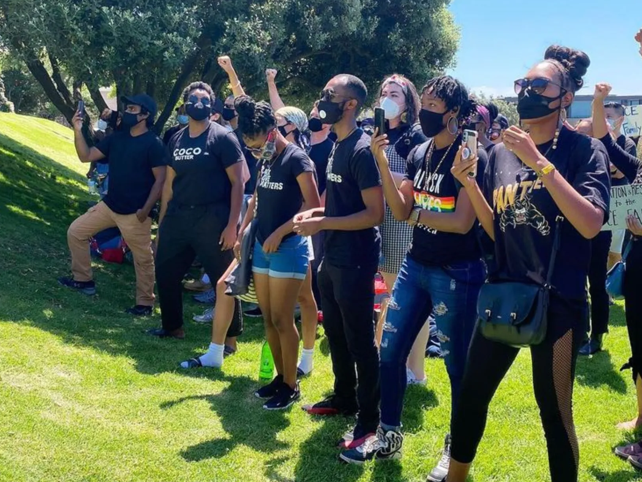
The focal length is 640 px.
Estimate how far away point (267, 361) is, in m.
5.141
